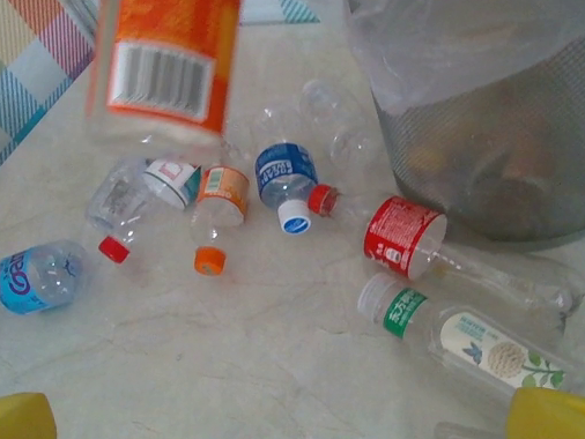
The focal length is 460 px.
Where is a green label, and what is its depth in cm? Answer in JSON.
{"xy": [408, 299], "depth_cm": 35.4}
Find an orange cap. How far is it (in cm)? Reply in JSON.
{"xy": [208, 258], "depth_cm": 45.3}
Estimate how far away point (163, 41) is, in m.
0.168
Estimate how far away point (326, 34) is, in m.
0.673
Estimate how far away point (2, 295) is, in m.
0.490
